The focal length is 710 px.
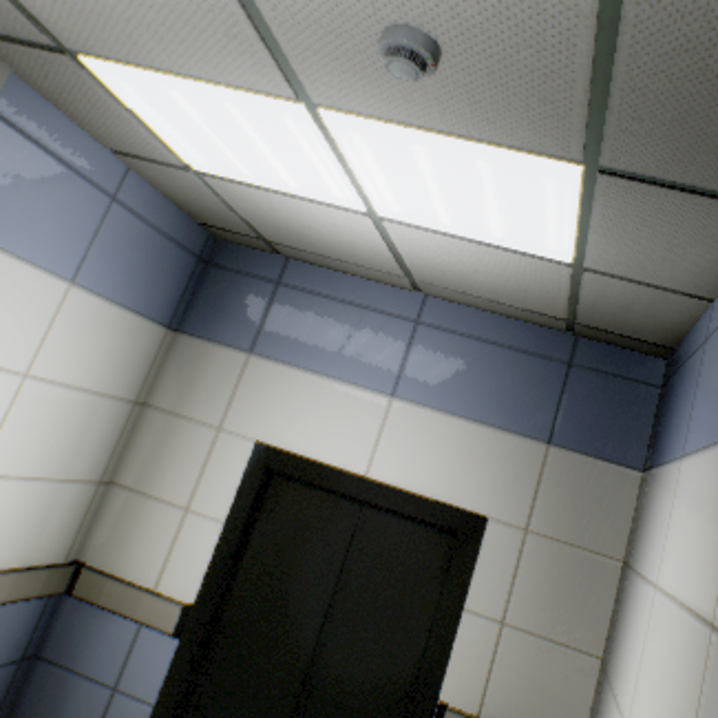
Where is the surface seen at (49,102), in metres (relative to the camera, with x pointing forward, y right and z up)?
(3.37, -1.41, 1.20)

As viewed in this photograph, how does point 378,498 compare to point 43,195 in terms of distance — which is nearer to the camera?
point 43,195

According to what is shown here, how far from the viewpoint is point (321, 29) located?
1.90m

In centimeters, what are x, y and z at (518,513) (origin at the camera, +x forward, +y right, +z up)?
(418, 94, -87)

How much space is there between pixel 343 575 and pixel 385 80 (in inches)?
127

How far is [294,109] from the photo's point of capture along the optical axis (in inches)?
97.6

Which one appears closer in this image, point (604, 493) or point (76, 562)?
point (604, 493)

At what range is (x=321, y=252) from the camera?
441cm

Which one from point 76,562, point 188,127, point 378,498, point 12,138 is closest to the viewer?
point 188,127

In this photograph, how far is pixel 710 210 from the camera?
2101 mm

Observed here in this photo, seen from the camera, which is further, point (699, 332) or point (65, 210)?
point (65, 210)

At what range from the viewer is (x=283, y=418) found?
466 cm

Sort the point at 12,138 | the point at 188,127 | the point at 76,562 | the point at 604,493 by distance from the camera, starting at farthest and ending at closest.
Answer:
1. the point at 76,562
2. the point at 604,493
3. the point at 12,138
4. the point at 188,127

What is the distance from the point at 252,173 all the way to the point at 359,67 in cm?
142

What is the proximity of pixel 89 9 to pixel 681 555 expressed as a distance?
266cm

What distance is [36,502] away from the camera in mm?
4291

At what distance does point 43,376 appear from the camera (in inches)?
157

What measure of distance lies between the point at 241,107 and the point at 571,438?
8.85 feet

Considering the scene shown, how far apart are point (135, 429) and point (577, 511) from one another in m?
2.80

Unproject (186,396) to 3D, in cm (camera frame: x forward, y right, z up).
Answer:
(485, -107, -20)

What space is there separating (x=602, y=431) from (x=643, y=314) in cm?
98

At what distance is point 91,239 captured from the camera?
3939mm

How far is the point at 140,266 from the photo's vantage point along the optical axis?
4.39 meters
